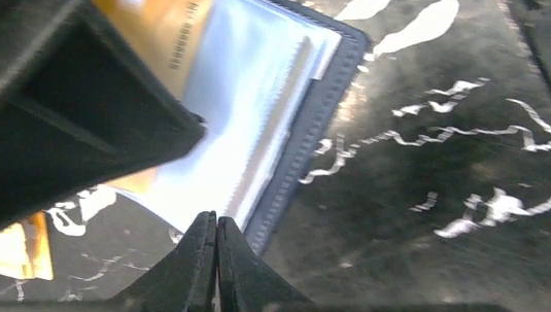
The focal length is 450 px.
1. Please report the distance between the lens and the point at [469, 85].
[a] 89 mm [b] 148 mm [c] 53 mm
b
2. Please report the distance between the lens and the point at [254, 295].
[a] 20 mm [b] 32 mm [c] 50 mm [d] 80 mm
d
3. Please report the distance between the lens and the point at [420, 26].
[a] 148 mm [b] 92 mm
a
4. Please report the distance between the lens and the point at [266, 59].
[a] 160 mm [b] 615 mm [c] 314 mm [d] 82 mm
a
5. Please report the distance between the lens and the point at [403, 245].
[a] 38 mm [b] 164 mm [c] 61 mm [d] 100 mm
b
